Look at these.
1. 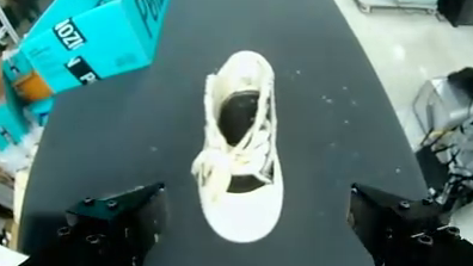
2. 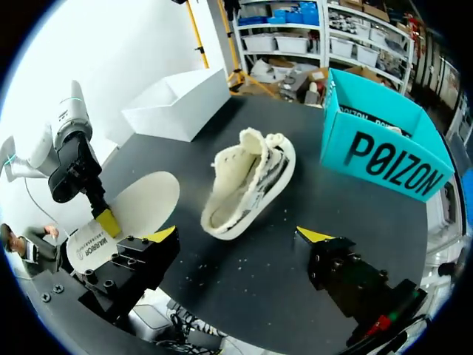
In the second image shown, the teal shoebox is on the right.
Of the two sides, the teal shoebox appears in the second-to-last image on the left.
